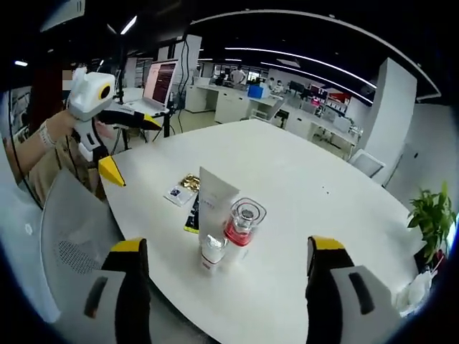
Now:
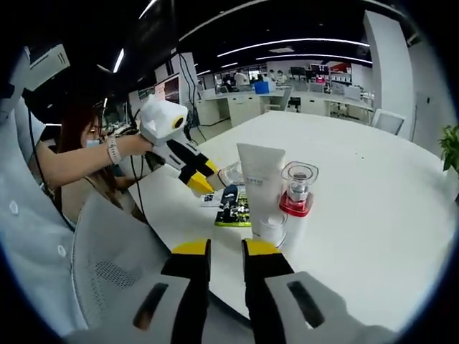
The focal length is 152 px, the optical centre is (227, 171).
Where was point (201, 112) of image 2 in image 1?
[188, 98]
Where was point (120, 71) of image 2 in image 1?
[126, 35]
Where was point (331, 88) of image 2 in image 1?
[323, 112]
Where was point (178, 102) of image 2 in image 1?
[167, 88]
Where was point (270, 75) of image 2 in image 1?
[269, 82]
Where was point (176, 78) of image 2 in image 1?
[174, 63]
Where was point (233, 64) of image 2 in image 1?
[237, 60]
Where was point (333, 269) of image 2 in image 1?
[265, 291]
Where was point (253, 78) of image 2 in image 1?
[251, 79]
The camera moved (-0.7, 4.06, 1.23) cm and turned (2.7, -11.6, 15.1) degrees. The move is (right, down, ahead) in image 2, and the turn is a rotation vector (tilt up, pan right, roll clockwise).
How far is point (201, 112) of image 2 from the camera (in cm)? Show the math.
Match in image 1: (188, 98)
Lens distortion: too large to triangulate
Depth by eye ~ 365.4 cm
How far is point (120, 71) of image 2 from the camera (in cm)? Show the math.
Match in image 1: (126, 35)
Lens distortion: too large to triangulate
Depth by eye ~ 246.8 cm
